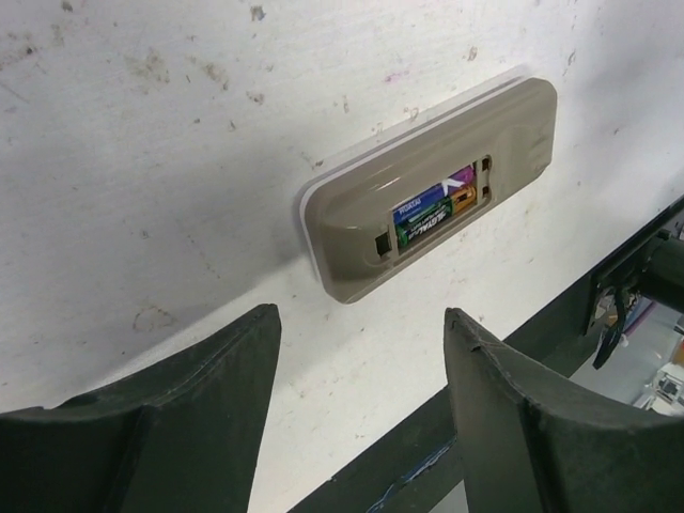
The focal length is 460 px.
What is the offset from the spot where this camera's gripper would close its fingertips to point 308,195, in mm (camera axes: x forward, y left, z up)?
(12, 18, 40)

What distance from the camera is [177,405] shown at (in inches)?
3.01

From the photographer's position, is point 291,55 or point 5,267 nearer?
point 5,267

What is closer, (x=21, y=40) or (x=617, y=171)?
(x=21, y=40)

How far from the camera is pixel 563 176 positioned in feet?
0.88

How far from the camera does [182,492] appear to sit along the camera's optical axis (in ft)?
0.26

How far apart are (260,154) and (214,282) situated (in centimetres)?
4.5

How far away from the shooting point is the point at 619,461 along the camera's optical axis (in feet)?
0.14

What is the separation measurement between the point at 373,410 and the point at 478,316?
0.09 metres

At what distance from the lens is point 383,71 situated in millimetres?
161

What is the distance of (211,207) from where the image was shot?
0.14 metres

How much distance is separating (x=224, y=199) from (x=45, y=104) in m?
0.05

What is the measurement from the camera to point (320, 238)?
0.15 meters

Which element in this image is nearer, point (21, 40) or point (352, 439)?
point (21, 40)

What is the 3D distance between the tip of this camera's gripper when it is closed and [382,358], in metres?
0.09

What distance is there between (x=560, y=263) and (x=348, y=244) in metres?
0.22

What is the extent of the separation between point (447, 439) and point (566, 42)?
0.26 m

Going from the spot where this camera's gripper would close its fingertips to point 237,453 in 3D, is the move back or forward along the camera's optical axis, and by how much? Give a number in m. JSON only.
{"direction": "back", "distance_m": 0.042}

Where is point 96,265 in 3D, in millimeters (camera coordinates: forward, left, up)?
(132, 67, -3)

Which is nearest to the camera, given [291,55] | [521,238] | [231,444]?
[231,444]

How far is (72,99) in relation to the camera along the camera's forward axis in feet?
0.37

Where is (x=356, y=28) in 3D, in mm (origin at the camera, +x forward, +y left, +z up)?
(148, -5, 73)

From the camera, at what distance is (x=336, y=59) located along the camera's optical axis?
0.15 meters

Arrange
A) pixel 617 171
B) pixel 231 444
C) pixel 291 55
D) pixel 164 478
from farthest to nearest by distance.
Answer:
pixel 617 171, pixel 291 55, pixel 231 444, pixel 164 478

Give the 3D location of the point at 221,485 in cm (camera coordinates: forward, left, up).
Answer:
(9.7, 2.5, -4.8)

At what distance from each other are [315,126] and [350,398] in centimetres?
13.6

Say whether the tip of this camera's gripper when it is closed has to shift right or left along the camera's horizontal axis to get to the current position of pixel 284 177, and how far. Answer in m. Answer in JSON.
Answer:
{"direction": "left", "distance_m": 0.025}
